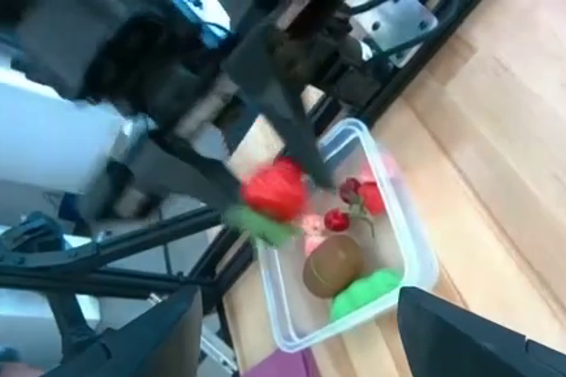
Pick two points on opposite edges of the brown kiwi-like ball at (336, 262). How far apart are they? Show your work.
True size ≈ 6.6 cm
Opposite edges: (307, 289), (358, 244)
Size in the image = √((358 - 307)² + (289 - 244)²) = 68 px
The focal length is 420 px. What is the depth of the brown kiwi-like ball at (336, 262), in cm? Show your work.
Distance = focal length × true size / size in the image = 420 × 6.6 / 68 = 40.8 cm
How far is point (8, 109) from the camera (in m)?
3.483
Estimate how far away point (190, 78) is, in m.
0.201
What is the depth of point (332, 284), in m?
0.399
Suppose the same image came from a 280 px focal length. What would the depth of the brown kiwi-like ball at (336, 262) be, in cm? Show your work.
Distance = focal length × true size / size in the image = 280 × 6.6 / 68 = 27.2 cm
